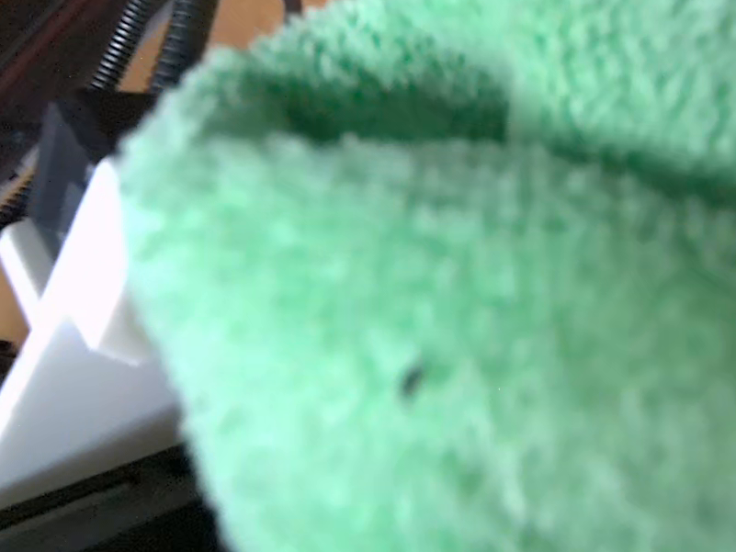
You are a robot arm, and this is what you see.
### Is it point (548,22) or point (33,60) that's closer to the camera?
point (548,22)

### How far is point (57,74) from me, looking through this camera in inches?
approximately 28.6 inches

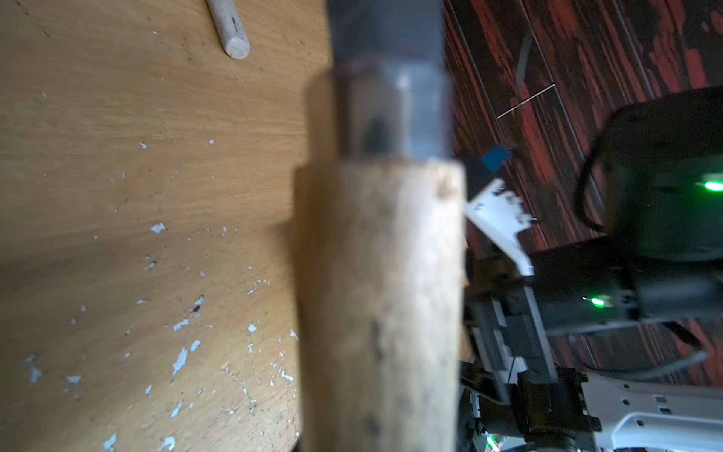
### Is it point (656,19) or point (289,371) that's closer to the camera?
point (289,371)

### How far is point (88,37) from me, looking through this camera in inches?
approximately 6.9 inches

